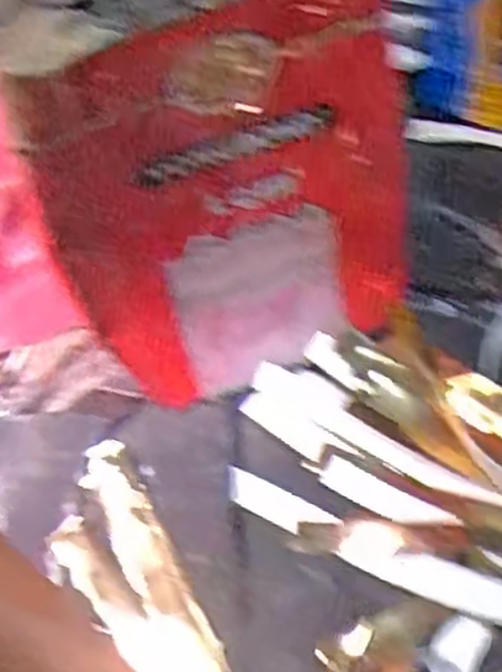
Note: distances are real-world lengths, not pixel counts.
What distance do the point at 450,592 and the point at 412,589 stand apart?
0.029 metres

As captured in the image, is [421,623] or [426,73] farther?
[426,73]

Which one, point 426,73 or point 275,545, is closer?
point 275,545

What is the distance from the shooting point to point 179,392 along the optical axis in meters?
0.743

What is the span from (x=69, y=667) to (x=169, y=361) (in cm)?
34.3

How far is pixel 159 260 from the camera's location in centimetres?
66.1

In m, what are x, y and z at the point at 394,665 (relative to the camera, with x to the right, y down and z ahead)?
(0.100, 0.232, 0.612)

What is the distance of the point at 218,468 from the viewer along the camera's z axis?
72.5 centimetres

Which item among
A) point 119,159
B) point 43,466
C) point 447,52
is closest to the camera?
point 119,159

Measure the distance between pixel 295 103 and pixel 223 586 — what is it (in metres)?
0.363

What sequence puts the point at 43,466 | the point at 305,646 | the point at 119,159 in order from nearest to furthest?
the point at 119,159, the point at 305,646, the point at 43,466

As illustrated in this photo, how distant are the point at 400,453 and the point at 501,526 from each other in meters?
0.103

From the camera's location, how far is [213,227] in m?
0.657

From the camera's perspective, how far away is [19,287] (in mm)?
883

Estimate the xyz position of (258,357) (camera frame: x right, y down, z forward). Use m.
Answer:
(0.007, 0.018, 0.748)

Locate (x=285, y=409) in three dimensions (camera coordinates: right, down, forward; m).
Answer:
(0.029, 0.061, 0.738)

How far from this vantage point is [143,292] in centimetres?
67.4

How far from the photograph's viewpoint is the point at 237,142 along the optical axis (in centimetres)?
60.6

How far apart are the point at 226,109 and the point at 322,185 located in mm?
115

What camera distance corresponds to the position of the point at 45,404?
77.7 centimetres

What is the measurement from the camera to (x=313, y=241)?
2.260 feet

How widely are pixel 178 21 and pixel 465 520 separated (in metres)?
0.397
